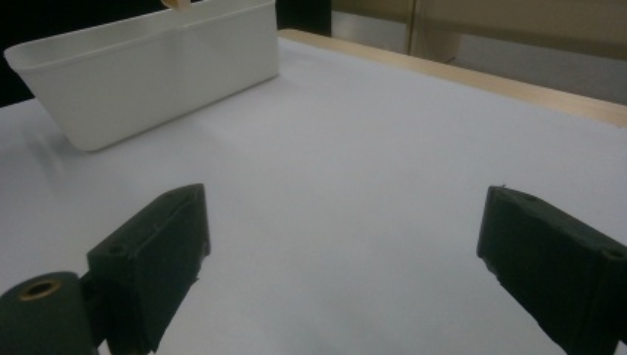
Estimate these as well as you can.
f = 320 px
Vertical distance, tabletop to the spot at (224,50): 61 millimeters
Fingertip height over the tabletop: 105 millimeters
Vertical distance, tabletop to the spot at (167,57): 71 millimeters
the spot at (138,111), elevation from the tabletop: 28 millimeters
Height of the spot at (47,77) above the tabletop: 84 millimeters
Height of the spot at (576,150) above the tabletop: 0 millimeters
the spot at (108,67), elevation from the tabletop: 79 millimeters
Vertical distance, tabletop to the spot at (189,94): 25 millimeters
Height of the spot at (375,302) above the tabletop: 0 millimeters
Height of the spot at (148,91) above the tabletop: 44 millimeters
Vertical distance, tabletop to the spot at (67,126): 35 millimeters
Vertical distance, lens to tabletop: 184 millimeters
